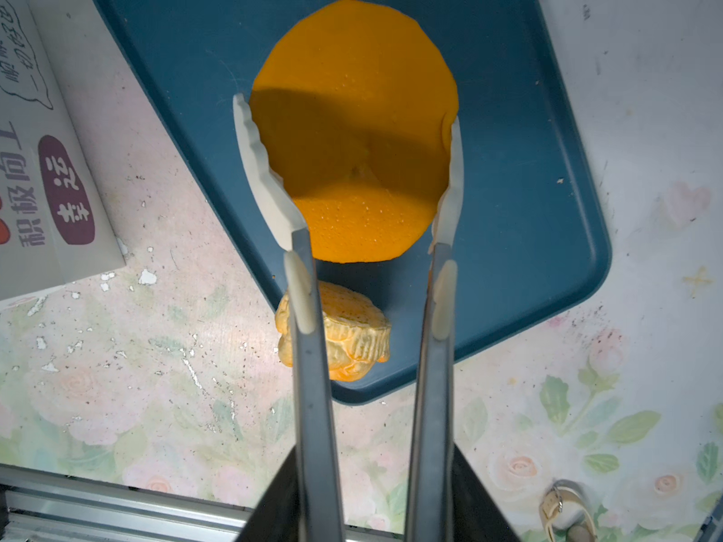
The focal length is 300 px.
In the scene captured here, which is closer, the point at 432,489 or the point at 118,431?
the point at 432,489

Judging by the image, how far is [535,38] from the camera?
0.726 ft

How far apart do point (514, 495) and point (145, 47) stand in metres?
0.50

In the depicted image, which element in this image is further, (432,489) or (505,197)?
(505,197)

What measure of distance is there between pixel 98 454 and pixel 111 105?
0.32m

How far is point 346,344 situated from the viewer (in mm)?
194

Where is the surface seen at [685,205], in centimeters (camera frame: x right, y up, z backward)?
(26.5, 5.1, -24.4)

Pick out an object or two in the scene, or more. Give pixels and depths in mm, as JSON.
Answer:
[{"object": "round cake", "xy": [365, 221], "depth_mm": 158}]

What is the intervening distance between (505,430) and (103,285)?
1.317 ft

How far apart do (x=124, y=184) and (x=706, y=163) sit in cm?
47.3

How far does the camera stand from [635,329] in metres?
0.27

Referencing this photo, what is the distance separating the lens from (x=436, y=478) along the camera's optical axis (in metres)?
0.07

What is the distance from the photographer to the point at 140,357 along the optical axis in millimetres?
298

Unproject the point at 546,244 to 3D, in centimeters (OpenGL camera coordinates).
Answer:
(15.5, 2.1, -25.2)

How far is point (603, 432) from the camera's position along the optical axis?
28.9 cm

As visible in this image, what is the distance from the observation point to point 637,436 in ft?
0.95

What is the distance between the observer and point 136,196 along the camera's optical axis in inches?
10.51

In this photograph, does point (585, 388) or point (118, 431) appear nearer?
point (585, 388)
